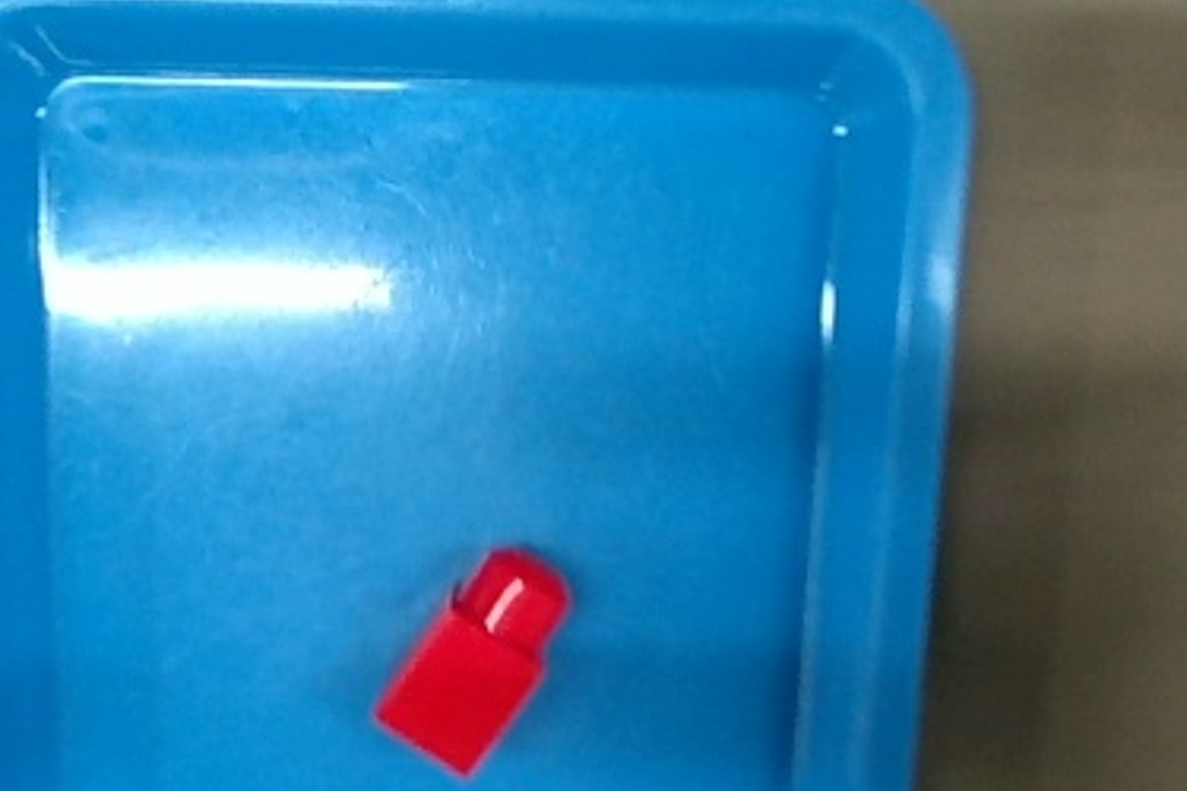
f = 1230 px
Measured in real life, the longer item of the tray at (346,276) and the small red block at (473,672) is the tray.
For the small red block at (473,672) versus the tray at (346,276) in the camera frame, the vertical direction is down.
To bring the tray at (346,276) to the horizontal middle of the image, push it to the right.
